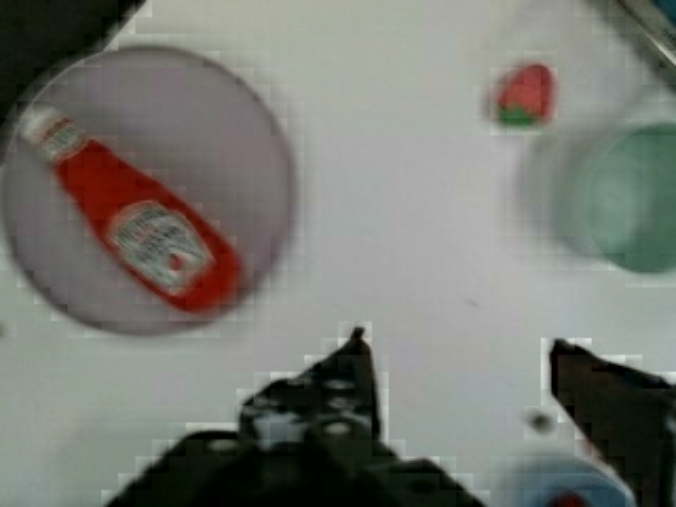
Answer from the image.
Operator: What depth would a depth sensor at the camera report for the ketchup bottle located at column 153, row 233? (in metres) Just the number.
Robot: 0.420
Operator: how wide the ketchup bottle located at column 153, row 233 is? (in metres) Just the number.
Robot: 0.050
